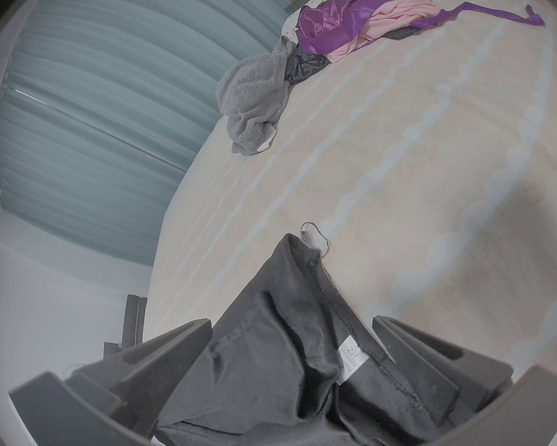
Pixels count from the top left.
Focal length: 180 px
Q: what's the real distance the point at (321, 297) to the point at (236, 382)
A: Around 128 mm.
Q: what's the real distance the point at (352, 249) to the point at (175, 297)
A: Around 464 mm.
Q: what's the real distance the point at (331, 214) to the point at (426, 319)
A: Around 104 mm.
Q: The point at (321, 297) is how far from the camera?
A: Around 117 mm.
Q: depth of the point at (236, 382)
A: Around 133 mm.
